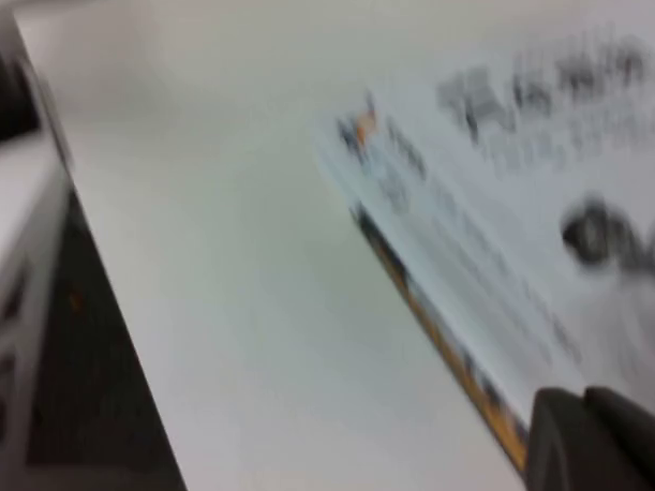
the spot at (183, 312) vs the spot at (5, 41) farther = spot at (5, 41)
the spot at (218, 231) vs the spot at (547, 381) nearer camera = spot at (547, 381)
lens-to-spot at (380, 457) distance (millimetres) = 305
